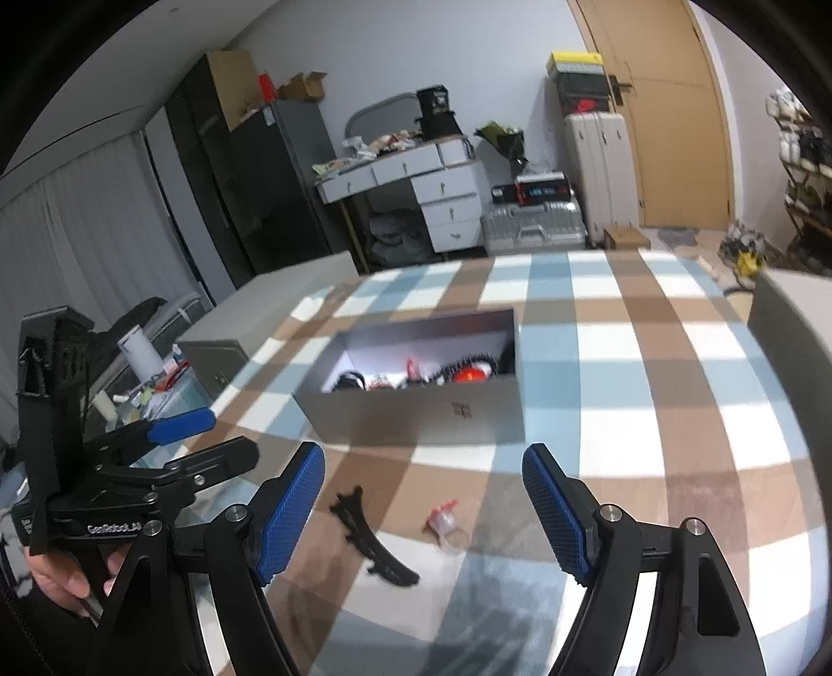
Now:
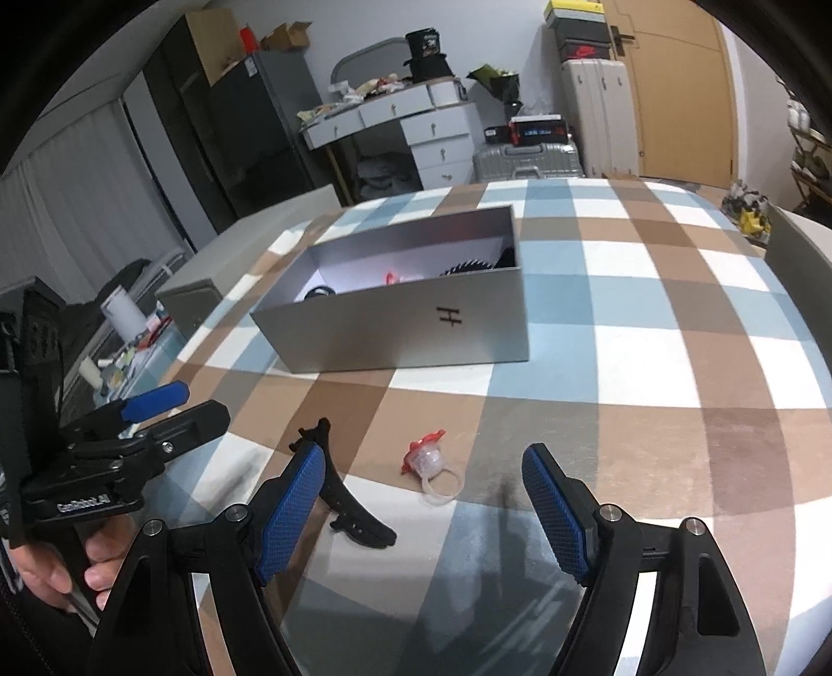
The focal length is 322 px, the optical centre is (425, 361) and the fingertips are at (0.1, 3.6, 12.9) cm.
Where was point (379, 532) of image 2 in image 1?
[405, 573]
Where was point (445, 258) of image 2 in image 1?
[457, 349]
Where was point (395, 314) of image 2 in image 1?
[416, 405]
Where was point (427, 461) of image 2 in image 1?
[444, 522]
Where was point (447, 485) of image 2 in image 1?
[459, 540]
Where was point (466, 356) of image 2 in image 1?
[473, 437]
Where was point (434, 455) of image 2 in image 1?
[449, 517]
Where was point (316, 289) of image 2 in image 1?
[346, 373]
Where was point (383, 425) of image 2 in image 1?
[408, 494]
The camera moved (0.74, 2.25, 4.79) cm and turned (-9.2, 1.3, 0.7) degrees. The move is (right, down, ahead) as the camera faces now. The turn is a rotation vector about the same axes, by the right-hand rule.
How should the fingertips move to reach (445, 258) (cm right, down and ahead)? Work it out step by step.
In image 1: (457, 349)
Lens distortion: too large to triangulate
Estimated depth: about 25.2 cm
Right of the camera: about 1.6 cm
Down from the camera: about -8.4 cm
From the fingertips = (right, down, depth) - fingertips = (1.6, -8.4, 25.2) - (0.1, 3.6, 12.9) = (1.5, -12.0, 12.3) cm
Would the fingertips close on that exact spot? no
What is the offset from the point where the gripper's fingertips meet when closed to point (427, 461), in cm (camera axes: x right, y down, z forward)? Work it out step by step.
In image 1: (444, 522)
Lens distortion: too large to triangulate
Estimated depth: about 14.5 cm
Right of the camera: about 0.1 cm
Down from the camera: about 4.7 cm
From the fingertips = (right, down, depth) - fingertips = (0.1, 4.7, 14.5) - (0.1, 3.6, 12.9) = (0.0, 1.1, 1.6) cm
Would the fingertips close on that exact spot? maybe
